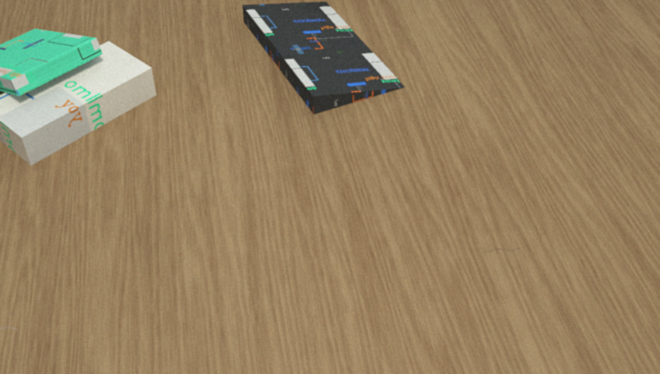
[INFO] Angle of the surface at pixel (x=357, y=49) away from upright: 78 degrees
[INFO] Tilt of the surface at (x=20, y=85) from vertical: 19 degrees
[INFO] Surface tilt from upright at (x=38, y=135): 0 degrees
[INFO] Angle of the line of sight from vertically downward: 47 degrees
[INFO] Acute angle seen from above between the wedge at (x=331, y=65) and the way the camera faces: 26 degrees
